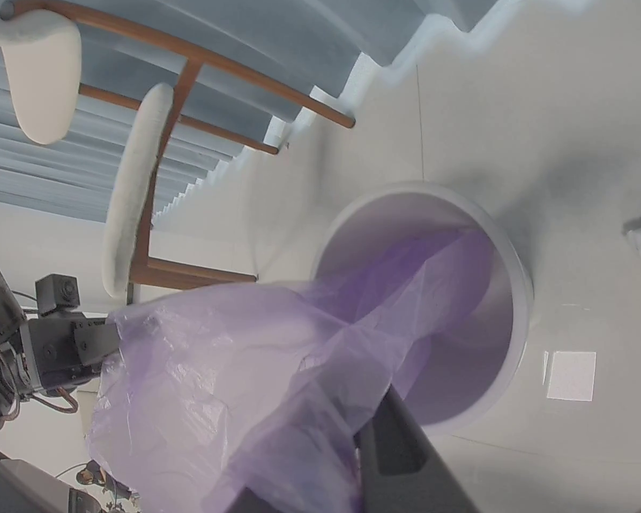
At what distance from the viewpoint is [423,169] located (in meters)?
0.471

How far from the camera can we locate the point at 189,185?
1531 mm

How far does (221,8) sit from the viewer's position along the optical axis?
15.44 inches

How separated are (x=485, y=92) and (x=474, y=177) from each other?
6.27 inches

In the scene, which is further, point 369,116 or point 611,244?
point 369,116

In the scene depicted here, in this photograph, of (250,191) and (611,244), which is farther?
(250,191)

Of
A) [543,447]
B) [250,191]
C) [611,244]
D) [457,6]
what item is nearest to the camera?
[611,244]

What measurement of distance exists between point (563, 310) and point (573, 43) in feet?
1.390

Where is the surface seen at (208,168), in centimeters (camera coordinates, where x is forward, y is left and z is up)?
(122.5, 53.3, 40.0)

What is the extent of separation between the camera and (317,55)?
535 millimetres

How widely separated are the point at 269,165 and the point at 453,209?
78.8cm

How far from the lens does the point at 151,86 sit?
0.604m

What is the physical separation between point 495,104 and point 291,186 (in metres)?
0.572

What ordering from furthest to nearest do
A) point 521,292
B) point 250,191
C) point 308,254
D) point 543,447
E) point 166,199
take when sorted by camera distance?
point 166,199, point 250,191, point 308,254, point 543,447, point 521,292

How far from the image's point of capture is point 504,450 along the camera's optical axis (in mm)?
324

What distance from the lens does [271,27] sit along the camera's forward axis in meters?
0.452

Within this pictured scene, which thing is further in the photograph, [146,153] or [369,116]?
[369,116]

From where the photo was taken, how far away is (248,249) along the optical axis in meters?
0.946

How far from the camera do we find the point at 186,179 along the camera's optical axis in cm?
139.5

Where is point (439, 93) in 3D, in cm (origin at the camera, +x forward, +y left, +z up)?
(44.7, -22.5, 31.3)

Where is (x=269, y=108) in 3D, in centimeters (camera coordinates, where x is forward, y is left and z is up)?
(70.3, 14.9, 40.6)

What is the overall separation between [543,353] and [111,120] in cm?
126.8

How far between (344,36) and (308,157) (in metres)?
0.331
